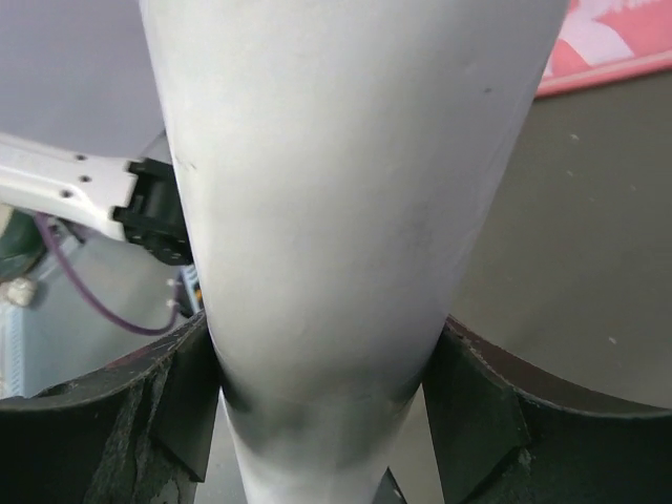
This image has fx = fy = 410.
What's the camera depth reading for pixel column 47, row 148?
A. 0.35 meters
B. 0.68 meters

A.

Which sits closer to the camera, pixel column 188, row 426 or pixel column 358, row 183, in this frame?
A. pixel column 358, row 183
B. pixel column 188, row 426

A.

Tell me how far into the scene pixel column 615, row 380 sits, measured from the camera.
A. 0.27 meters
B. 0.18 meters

A.

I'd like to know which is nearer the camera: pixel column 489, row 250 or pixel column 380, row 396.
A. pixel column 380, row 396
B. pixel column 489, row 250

A.

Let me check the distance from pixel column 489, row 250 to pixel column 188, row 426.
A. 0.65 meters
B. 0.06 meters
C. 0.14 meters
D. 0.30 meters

D.

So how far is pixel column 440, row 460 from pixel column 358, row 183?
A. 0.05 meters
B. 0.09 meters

B.

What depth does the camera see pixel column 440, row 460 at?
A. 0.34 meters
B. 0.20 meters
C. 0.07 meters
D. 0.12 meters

D.

